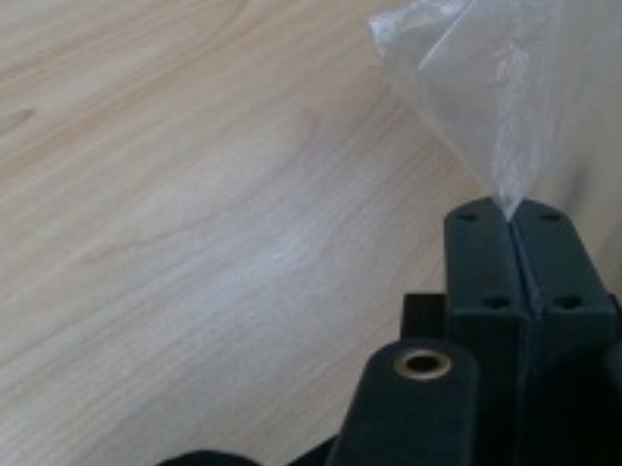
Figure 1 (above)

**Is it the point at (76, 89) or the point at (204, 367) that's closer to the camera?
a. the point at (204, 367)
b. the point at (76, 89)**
a. the point at (204, 367)

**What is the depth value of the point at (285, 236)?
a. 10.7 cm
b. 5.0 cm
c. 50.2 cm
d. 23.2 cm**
d. 23.2 cm

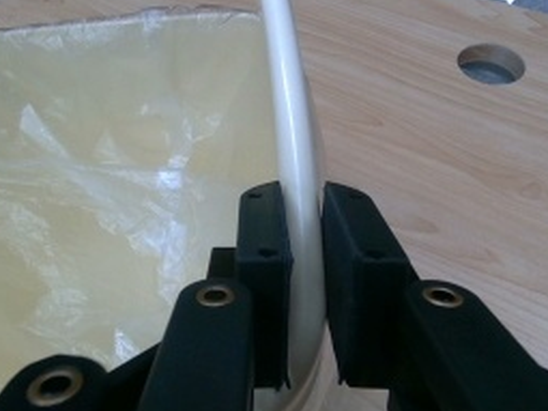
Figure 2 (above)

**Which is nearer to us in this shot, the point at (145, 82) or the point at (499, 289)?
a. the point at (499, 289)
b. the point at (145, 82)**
b. the point at (145, 82)

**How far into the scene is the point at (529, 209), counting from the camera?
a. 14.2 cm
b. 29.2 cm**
b. 29.2 cm

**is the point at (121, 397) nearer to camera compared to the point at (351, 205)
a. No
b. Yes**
b. Yes

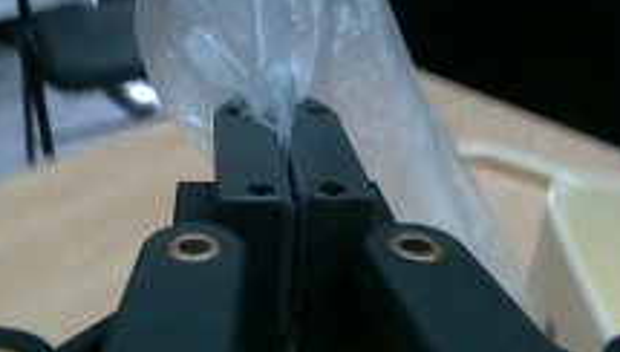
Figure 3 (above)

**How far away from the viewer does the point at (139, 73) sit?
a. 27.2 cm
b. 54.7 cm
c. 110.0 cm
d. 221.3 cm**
c. 110.0 cm

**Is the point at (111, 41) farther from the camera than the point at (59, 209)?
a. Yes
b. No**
a. Yes

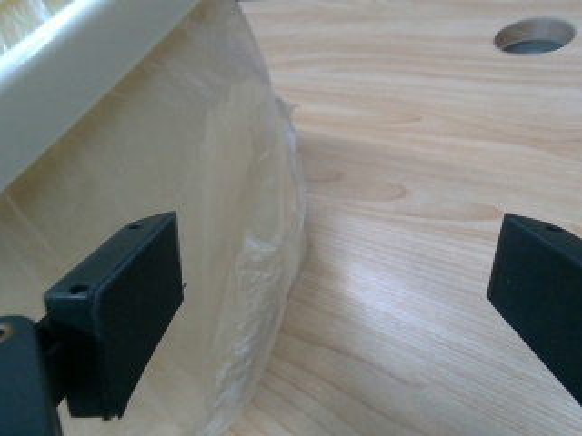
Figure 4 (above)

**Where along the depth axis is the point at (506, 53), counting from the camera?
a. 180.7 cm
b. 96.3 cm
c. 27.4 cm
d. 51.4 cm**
c. 27.4 cm

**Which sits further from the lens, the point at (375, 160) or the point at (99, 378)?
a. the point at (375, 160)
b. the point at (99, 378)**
a. the point at (375, 160)

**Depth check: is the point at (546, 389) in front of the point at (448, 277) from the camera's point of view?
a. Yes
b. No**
a. Yes

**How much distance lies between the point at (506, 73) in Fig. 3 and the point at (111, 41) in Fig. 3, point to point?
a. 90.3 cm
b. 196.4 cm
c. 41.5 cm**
a. 90.3 cm

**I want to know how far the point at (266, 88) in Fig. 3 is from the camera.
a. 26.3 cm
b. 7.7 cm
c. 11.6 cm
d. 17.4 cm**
c. 11.6 cm

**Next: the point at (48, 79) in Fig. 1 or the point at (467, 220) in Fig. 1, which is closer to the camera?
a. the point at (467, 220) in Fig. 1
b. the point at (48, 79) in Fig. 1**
a. the point at (467, 220) in Fig. 1

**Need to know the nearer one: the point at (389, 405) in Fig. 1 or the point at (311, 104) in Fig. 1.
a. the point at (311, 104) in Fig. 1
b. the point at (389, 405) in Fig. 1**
b. the point at (389, 405) in Fig. 1

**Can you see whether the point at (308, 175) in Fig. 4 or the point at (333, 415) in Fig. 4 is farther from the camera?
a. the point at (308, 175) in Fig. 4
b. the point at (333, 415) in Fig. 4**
a. the point at (308, 175) in Fig. 4

